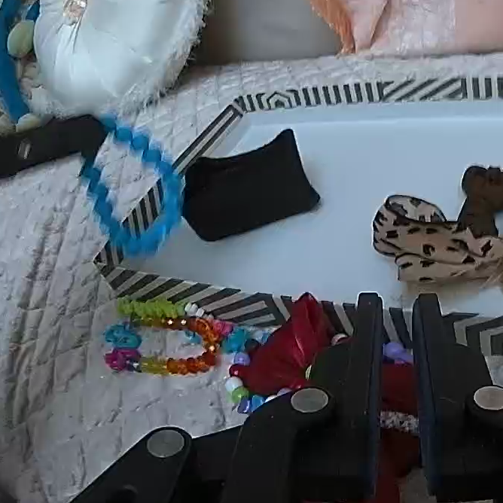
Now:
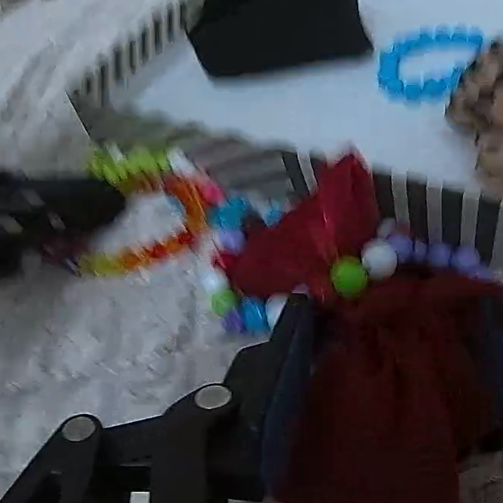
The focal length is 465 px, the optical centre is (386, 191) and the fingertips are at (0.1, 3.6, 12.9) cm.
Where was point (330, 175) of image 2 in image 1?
[295, 308]
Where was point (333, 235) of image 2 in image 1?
[303, 349]
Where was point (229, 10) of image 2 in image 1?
[204, 181]
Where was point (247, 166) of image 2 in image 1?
[240, 307]
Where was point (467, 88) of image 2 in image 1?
[378, 230]
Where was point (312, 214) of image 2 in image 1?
[288, 336]
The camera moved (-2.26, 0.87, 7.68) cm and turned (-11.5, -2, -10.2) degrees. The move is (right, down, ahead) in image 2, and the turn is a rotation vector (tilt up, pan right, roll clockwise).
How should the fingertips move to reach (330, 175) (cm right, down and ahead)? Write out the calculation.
In image 1: (295, 308)
Lens distortion: too large to triangulate
Depth by eye ≈ 12.7 cm
Right of the camera = (x − centre x) × depth ÷ focal length = (330 − 386) × 12.7 ÷ 465 = -1.5 cm
Down from the camera = (y − centre y) × depth ÷ focal length = (175 − 191) × 12.7 ÷ 465 = -0.4 cm
Offset = (right, down, depth) − fingertips = (-1.5, -0.4, 12.7) − (0.1, 3.6, 12.9) = (-1.6, -4.0, -0.2) cm
Would closing now pinch that exact spot? no
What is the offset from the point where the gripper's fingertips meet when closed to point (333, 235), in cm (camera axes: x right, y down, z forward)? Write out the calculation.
In image 1: (303, 349)
Lens distortion: too large to triangulate
Depth by eye ≈ 12.4 cm
Right of the camera = (x − centre x) × depth ÷ focal length = (333 − 386) × 12.4 ÷ 465 = -1.4 cm
Down from the camera = (y − centre y) × depth ÷ focal length = (235 − 191) × 12.4 ÷ 465 = 1.2 cm
Offset = (right, down, depth) − fingertips = (-1.4, 1.2, 12.4) − (0.1, 3.6, 12.9) = (-1.5, -2.4, -0.5) cm
Would closing now pinch that exact spot? no
